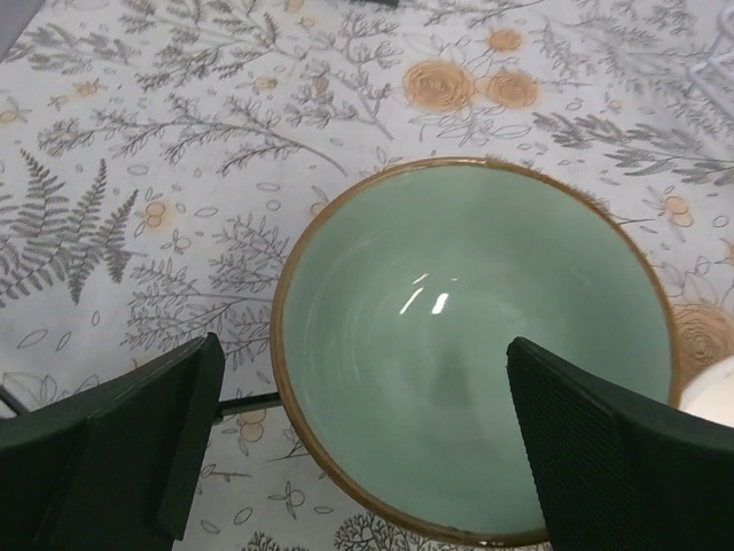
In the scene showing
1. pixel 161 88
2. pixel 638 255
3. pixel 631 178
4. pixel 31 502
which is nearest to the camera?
pixel 31 502

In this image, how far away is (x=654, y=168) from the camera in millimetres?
250

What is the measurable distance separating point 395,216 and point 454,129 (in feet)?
0.35

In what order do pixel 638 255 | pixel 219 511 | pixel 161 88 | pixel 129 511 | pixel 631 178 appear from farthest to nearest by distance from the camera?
pixel 161 88 > pixel 631 178 > pixel 219 511 > pixel 638 255 > pixel 129 511

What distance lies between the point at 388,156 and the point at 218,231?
92 millimetres

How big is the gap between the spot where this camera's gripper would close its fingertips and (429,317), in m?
0.06

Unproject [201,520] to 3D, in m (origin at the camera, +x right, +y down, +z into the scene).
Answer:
(-0.060, 0.089, 0.177)

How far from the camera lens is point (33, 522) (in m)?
0.07

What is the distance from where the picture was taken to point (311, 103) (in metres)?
0.27

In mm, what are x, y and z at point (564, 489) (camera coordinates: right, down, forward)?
(42, 45, 103)

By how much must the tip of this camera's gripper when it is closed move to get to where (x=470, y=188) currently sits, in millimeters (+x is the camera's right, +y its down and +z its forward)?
(38, -51, 26)

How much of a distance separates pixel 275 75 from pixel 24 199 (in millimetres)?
142

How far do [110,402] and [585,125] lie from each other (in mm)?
258

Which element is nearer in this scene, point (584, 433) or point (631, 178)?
point (584, 433)

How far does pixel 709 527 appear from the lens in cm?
6.0

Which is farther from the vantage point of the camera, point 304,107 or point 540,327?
point 304,107

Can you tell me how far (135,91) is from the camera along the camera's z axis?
269 mm

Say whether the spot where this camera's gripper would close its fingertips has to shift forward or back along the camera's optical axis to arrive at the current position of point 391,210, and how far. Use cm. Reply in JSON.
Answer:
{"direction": "forward", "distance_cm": 2.6}

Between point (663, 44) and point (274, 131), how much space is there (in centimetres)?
23.5

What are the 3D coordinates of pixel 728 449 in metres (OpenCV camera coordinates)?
(0.045, 0.022, 0.061)

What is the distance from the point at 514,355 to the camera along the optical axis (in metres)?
0.14

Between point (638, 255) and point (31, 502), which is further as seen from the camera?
point (638, 255)

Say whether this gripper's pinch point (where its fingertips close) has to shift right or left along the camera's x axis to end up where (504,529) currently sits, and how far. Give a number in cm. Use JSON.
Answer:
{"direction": "right", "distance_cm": 3.6}

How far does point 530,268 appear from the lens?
0.18 meters

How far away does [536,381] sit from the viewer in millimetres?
121

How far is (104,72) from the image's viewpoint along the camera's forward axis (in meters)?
0.28

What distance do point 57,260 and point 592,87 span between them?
0.946 feet
